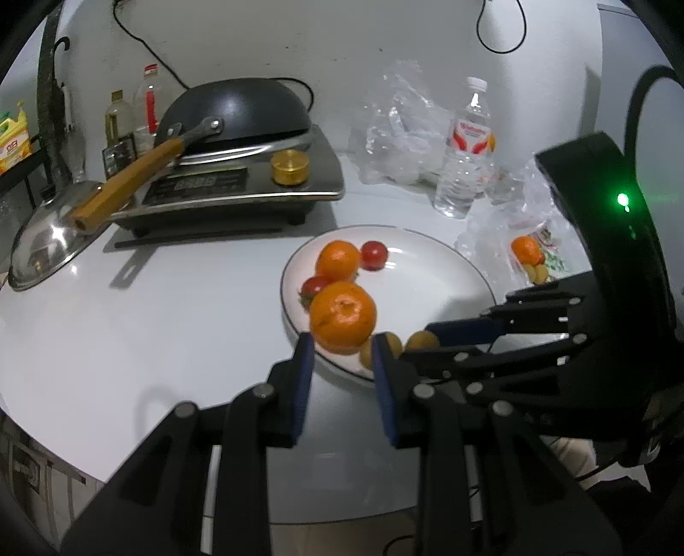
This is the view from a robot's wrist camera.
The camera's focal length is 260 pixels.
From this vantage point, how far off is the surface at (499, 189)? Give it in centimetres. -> 43.4 cm
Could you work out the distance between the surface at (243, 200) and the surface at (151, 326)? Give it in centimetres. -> 15.0 cm
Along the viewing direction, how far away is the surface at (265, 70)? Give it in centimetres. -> 46.9 cm
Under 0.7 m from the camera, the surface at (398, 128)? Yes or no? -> yes
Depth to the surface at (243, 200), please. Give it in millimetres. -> 242 mm
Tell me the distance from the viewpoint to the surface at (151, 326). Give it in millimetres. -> 182 mm
